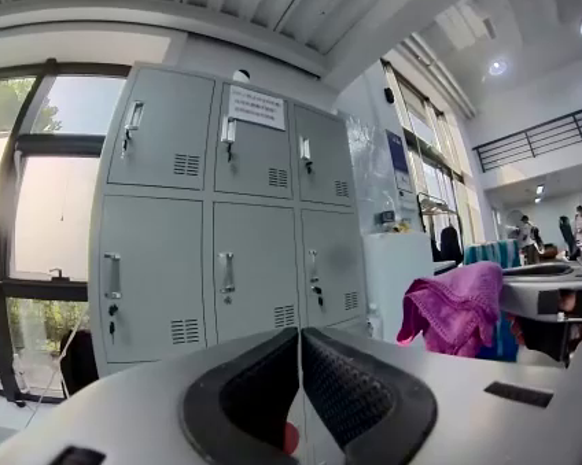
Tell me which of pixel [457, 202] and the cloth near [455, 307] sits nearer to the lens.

the cloth near [455, 307]

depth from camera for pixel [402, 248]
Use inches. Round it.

34 in

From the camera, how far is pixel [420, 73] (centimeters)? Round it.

349 cm

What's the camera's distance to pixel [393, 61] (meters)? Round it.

3.19 m

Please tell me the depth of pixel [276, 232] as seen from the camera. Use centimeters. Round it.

64 cm

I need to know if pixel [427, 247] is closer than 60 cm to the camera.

no

